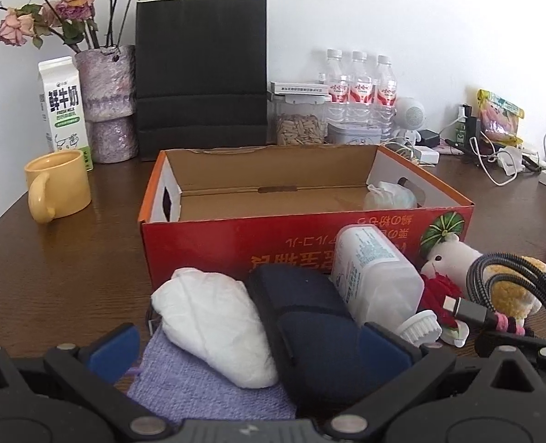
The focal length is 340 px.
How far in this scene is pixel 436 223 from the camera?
316 millimetres

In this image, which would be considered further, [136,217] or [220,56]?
[220,56]

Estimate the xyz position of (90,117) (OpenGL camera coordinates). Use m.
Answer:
(-0.351, 0.208, -0.582)

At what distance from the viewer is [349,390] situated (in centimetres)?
16.7

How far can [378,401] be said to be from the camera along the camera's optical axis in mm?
65

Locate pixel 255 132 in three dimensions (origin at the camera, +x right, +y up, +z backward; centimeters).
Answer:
(-3.4, 17.6, -66.4)

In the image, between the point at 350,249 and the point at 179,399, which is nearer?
the point at 179,399

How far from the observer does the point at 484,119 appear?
2.652 feet

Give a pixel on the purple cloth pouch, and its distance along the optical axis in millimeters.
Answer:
(206, 389), 163 millimeters

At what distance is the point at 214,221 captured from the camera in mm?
264

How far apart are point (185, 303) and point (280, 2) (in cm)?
70.0

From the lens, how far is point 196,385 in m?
0.163

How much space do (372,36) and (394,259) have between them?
2.260ft

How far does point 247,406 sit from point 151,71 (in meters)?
0.610

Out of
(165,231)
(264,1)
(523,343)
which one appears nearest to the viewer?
(523,343)

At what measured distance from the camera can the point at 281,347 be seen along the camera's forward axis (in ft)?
0.624

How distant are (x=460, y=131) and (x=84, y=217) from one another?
0.903 m

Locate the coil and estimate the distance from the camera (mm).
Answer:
(513, 296), 223 mm

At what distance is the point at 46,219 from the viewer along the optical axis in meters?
0.381
